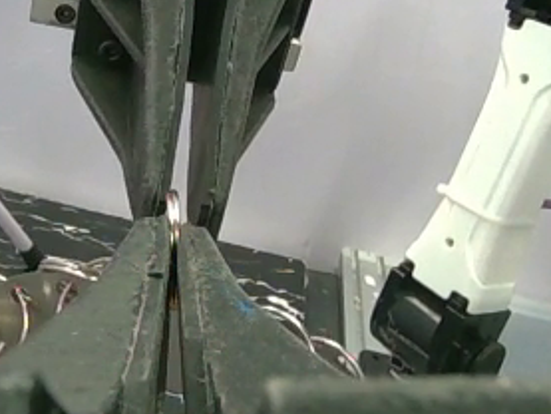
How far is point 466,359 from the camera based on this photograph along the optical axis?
0.568 m

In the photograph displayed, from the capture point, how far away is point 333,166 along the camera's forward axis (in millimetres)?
860

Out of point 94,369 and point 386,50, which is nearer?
point 94,369

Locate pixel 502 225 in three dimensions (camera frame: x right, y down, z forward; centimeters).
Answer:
(14.9, 1.2, 54.0)

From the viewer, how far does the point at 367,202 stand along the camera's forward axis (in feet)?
2.882

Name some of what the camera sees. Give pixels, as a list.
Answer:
- keyring (174,207)

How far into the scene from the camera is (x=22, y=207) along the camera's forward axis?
82.5 centimetres

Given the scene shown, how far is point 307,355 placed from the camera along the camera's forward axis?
0.290ft

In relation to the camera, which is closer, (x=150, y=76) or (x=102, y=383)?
(x=102, y=383)

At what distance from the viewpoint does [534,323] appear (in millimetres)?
874

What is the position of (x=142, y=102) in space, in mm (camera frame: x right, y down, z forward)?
(-29, -23, 169)

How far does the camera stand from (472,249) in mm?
549

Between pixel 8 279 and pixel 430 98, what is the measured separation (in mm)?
458

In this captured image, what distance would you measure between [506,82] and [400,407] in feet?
1.683

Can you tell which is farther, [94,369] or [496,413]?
[94,369]

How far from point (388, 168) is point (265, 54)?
2.282ft

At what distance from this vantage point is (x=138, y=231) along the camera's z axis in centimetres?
13.4

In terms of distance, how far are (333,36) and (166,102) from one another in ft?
2.144
